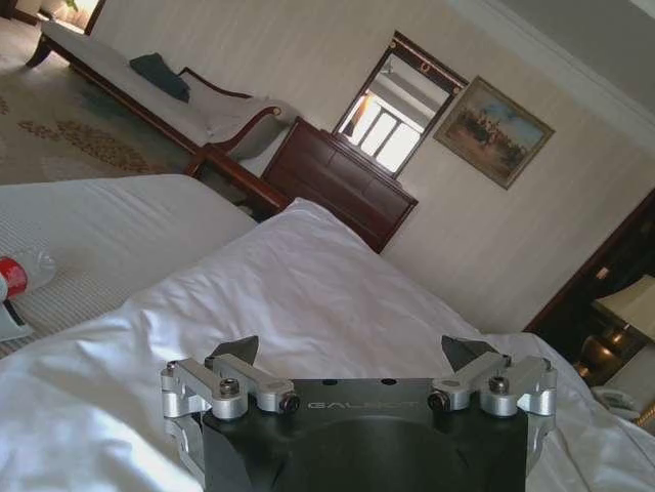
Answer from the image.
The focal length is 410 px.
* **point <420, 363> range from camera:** 38.0 inches
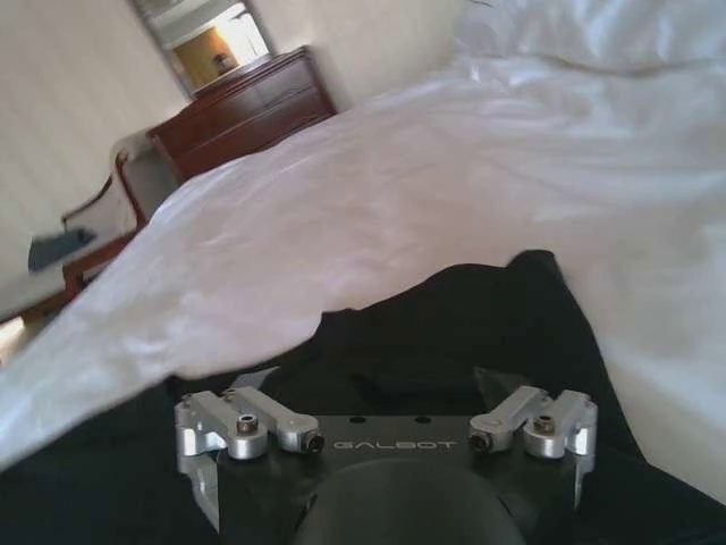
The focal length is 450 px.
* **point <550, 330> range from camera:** 10.1 inches
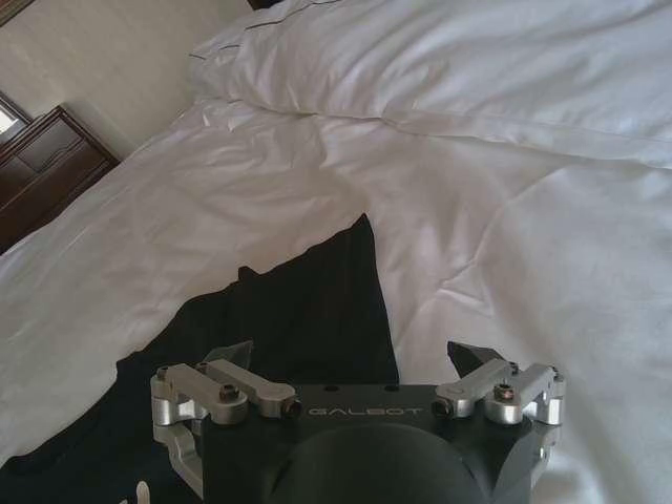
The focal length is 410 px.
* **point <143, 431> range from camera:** 16.1 inches
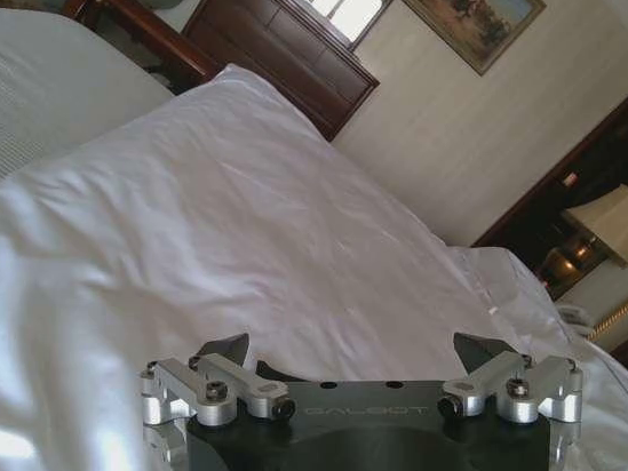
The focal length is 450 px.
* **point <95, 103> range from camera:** 40.2 inches
